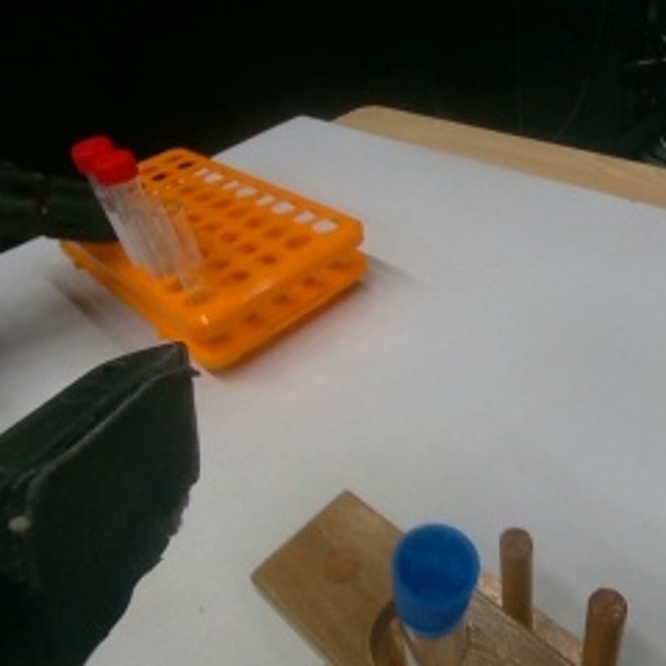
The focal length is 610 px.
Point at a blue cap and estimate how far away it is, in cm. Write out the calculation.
Position in the image: (437, 561)
Opposite edges: (395, 581), (475, 581)
Size in the image = 475 - 395 = 80 px
Real size ≈ 1.4 cm
Distance from the camera = focal length * real size / size in the image = 610 * 1.4 / 80 = 10.7 cm
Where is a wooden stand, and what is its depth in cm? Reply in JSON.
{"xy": [323, 578], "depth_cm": 15.3}
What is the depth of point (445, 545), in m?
0.11
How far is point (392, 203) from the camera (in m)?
0.48
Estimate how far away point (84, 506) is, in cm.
6.1
